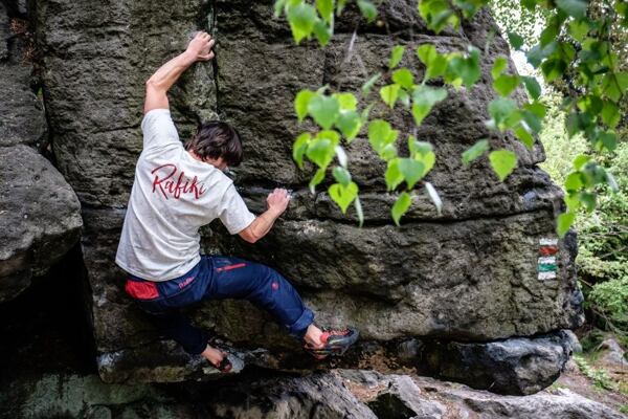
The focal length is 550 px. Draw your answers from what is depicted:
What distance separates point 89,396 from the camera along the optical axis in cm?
534

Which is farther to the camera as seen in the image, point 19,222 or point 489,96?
point 489,96

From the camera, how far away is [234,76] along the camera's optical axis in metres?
4.47

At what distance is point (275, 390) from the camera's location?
19.1 ft

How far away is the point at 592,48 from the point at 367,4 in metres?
1.05

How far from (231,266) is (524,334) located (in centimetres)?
262

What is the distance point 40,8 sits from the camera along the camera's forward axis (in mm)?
4281

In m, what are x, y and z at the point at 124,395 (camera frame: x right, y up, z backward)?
(-1.88, -1.84, -5.46)

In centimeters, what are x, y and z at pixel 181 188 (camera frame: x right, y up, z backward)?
(-92, 15, -383)

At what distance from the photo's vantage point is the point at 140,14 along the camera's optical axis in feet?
14.1

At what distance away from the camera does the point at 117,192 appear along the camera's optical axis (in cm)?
447

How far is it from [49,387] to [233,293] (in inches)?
93.4

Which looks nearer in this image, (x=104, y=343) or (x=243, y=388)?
(x=104, y=343)

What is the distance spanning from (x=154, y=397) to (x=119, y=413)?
35 centimetres

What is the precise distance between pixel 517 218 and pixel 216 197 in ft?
8.28

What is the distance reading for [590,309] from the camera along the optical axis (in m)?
11.4

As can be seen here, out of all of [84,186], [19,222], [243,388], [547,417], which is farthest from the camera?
[547,417]

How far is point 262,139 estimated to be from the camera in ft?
14.9

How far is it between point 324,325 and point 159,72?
2448 millimetres

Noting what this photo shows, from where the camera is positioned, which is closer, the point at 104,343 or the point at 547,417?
the point at 104,343

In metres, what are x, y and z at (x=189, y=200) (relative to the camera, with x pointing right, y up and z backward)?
(-0.86, 0.06, -3.84)

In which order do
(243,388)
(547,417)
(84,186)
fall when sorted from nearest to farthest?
(84,186) → (243,388) → (547,417)

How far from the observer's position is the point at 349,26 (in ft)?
14.5
